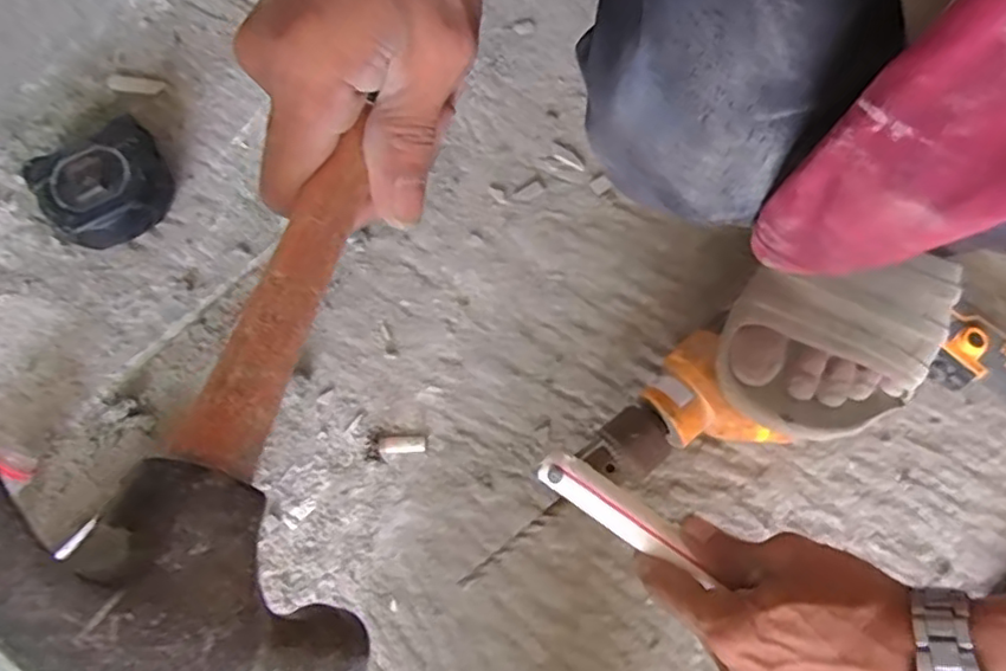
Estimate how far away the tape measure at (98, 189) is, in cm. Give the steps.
Endpoints: (45, 217), (164, 158)
Physical size ≈ 9.8 cm
Size in pixels = √((164 - 45)² + (217 - 158)²) = 133 px
Focal length ≈ 680 px
Distance = focal length × physical size / size in pixels = 680 × 9.8 / 133 = 50.1 cm
